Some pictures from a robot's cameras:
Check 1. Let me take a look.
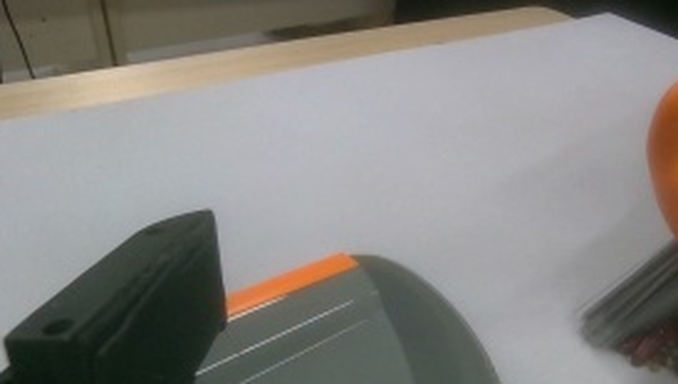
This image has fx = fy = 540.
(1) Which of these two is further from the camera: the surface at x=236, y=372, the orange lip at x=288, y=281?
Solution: orange lip at x=288, y=281
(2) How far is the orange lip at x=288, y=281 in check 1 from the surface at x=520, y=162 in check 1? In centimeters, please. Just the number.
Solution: 18.2
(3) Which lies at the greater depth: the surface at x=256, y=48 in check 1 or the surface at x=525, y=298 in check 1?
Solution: surface at x=256, y=48 in check 1
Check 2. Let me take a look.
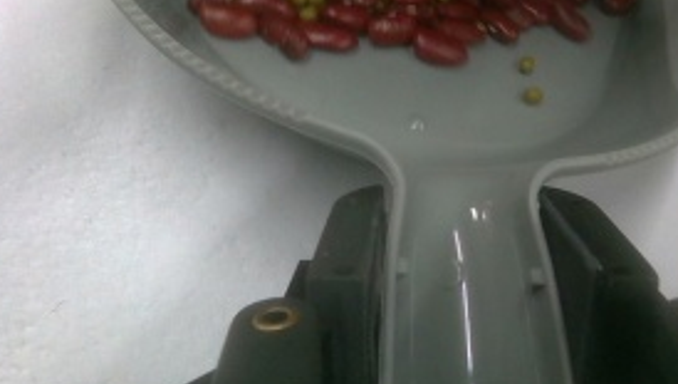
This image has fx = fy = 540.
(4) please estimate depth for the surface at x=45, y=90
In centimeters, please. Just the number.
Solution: 14.0
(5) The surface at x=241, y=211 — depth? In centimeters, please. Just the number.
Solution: 13.1
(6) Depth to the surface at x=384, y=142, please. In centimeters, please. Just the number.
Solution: 13.0
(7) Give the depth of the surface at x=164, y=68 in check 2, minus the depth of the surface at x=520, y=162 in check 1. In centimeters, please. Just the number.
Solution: -19.7
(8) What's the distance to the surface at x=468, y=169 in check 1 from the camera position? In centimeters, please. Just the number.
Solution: 32.8
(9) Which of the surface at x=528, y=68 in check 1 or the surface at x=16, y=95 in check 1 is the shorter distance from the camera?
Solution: surface at x=16, y=95 in check 1
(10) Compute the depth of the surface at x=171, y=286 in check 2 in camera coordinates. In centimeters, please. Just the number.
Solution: 12.1
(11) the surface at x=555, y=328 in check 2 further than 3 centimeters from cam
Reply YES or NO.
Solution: YES
